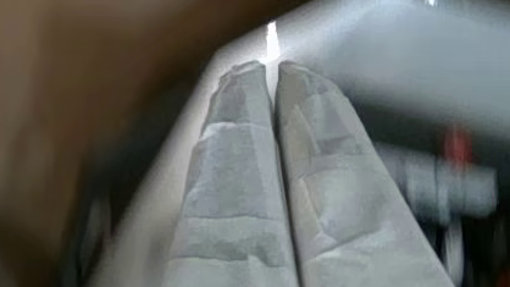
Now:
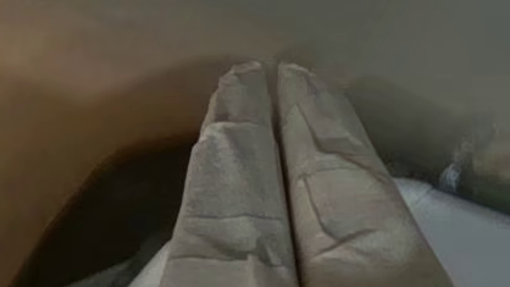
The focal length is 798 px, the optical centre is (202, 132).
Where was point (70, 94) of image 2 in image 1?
[126, 19]
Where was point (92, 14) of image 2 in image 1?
out of view
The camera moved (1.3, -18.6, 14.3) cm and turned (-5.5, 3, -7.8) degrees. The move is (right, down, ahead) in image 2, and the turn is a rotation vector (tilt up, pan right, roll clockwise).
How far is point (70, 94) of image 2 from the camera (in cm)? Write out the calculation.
In image 1: (126, 19)
Lens distortion: small
Corrected for the turn = (126, 19) rotated by (5.5, -3, 7.8) degrees = (104, -74)
Shift in y = -74 − 94 = -168 px
Pixels from centre = -74 − 132 = -206 px
Depth = (focal length × move down − pixels from centre × move ahead) / shift = (798 × (-18.6) − (-206) × 14.3) / (-168) = (-14842.8 − (-2945.8)) / (-168) = -11897 / (-168) = 70.8 cm
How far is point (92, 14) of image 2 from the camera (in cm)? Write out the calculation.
In image 1: out of view, so can't triangulate
Estimated depth ≈ 68.1 cm
